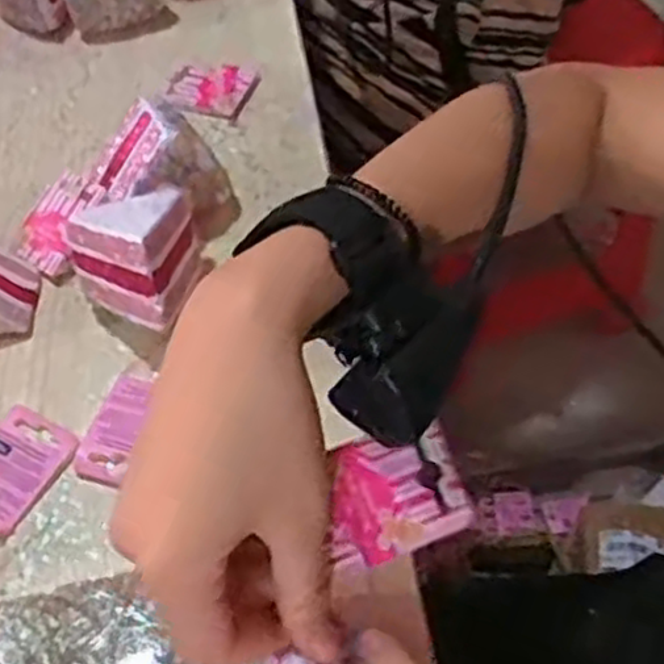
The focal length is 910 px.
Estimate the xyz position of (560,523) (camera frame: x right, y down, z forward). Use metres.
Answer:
(0.282, 0.237, 1.132)

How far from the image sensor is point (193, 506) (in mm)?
279

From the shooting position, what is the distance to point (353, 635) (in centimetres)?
33.2

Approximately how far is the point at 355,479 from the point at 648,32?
0.803 metres

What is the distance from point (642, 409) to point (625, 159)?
945 mm

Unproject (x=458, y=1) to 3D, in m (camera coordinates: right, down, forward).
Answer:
(0.114, -0.298, 0.830)

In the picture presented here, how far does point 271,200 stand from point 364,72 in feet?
1.166

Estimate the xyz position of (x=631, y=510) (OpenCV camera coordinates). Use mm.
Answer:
(326, 195, 1002)

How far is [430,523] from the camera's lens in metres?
0.334

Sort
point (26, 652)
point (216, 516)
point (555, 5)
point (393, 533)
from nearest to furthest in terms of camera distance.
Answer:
point (216, 516)
point (393, 533)
point (26, 652)
point (555, 5)

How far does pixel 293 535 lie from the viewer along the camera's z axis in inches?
11.52

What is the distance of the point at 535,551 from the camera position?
1.038 m

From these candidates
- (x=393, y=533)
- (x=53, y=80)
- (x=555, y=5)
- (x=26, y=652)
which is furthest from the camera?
(x=555, y=5)

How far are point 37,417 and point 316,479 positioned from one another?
8.63 inches

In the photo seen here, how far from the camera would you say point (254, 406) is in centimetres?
28.4

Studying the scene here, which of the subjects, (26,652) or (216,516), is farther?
(26,652)

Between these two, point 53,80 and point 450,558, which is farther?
point 450,558

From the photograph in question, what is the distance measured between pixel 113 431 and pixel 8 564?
79 mm

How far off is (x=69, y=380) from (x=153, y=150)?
133 millimetres

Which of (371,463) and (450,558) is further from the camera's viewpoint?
(450,558)

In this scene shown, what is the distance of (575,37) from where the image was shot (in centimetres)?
92.2

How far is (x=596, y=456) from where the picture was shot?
47.05 inches

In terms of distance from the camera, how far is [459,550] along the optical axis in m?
1.036
